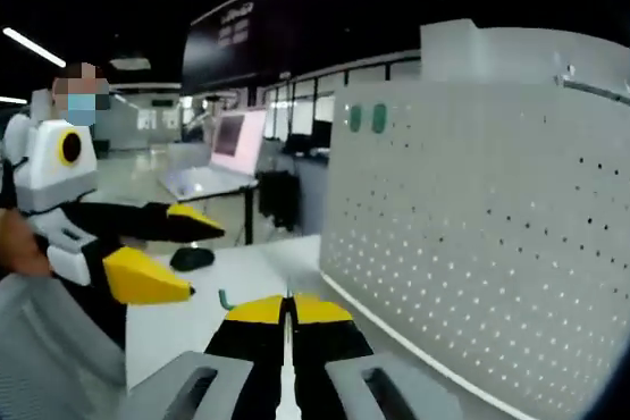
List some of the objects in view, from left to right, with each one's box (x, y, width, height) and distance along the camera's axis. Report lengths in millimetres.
1. silver laptop: [162, 109, 105, 92]; 828 mm
2. black computer mouse: [170, 247, 45, 24]; 443 mm

